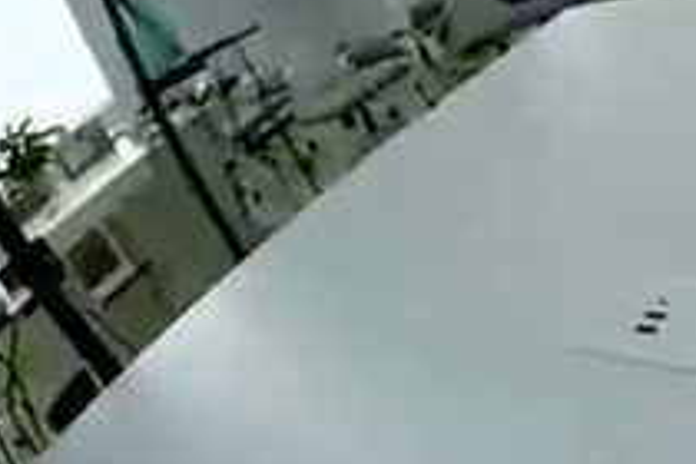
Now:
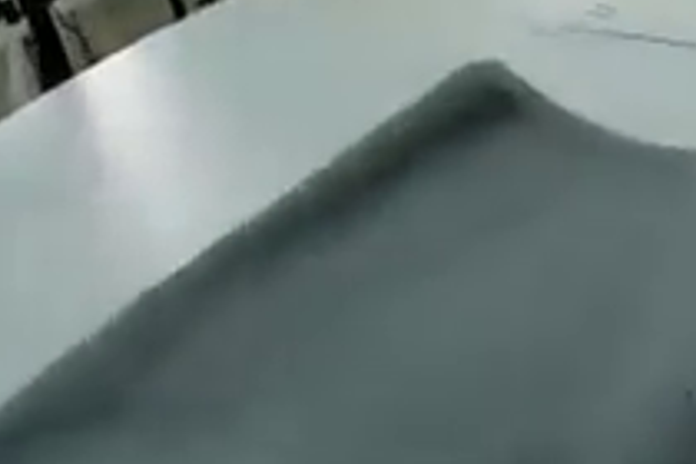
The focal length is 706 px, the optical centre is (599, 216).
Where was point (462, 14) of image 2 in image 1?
[495, 331]
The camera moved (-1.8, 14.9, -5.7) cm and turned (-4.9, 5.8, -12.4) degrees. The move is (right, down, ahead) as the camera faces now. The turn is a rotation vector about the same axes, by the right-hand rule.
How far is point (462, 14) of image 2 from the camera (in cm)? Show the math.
Match in image 1: (495, 331)
Lens distortion: too large to triangulate
Depth ≈ 45.1 cm
